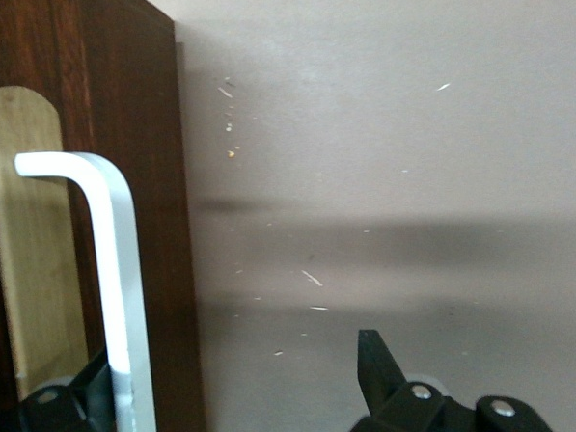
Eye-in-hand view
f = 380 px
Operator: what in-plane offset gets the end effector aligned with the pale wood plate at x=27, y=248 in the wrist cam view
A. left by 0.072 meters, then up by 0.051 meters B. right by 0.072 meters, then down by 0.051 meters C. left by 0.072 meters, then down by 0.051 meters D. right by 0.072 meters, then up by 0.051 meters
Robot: A
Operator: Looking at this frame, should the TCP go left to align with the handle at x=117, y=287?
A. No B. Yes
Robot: B
